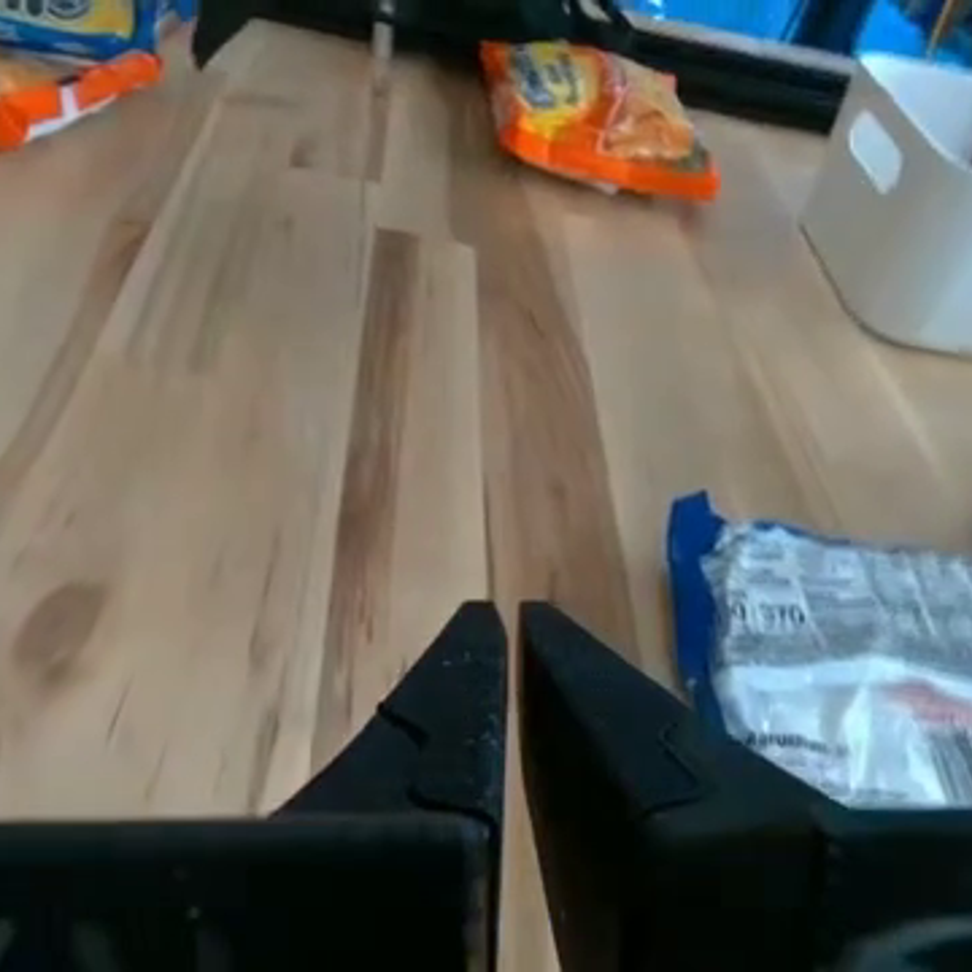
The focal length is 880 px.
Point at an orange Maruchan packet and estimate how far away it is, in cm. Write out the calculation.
Location: (589, 112)
Edges: (491, 95), (698, 137)
Span in the image = sqrt((698 - 491)^2 + (137 - 95)^2) = 211 px
Actual span: about 10.6 cm
Distance from the camera = focal length * actual span / span in the image = 880 * 10.6 / 211 = 44.2 cm
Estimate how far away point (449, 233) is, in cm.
39.1
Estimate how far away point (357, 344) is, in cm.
32.1
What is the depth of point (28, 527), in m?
0.235
